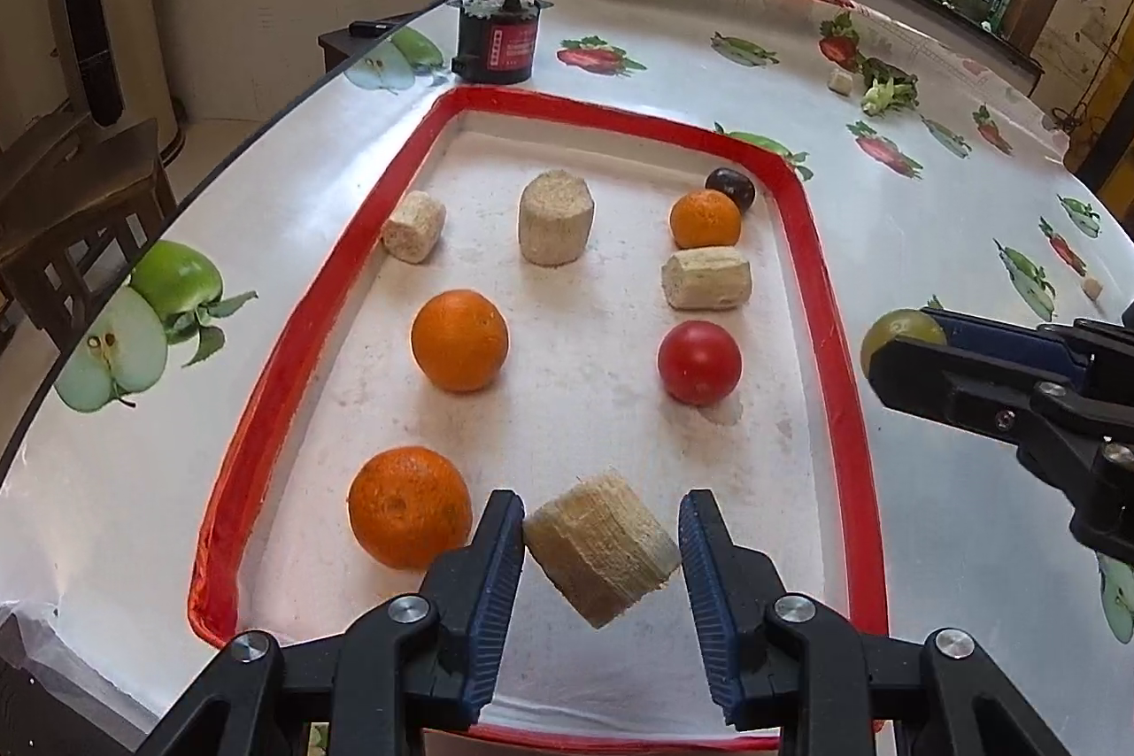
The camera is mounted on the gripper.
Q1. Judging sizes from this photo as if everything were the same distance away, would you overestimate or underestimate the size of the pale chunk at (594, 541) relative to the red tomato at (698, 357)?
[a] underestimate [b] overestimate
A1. b

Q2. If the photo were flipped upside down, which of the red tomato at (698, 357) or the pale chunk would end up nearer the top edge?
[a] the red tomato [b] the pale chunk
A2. b

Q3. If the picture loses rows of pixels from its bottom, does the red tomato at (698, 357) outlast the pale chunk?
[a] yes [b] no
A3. a

